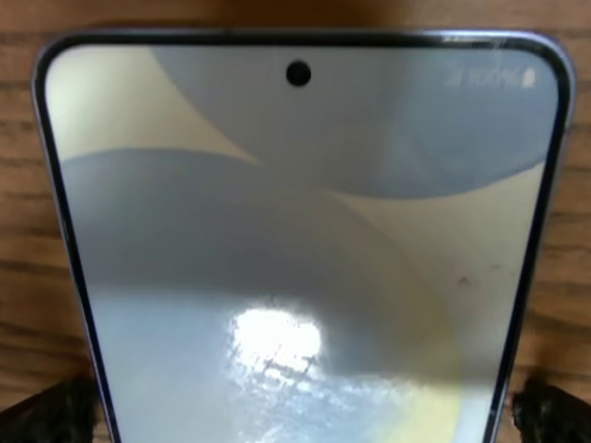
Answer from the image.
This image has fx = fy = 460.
Input: vertical distance from gripper axis to the phone @ (303, 173) (end-effector frame)?
Output: 5.0 centimetres up
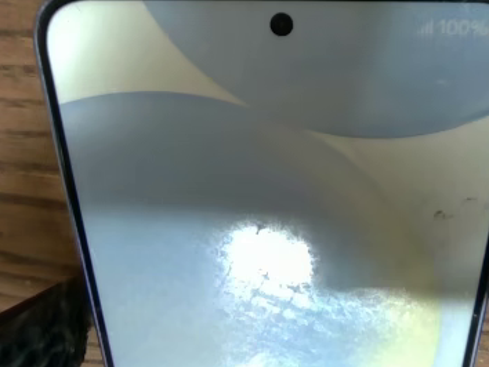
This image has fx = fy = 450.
Input: vertical distance from gripper axis to the phone @ (288, 116) (end-effector frame)?
Output: 4.4 centimetres up
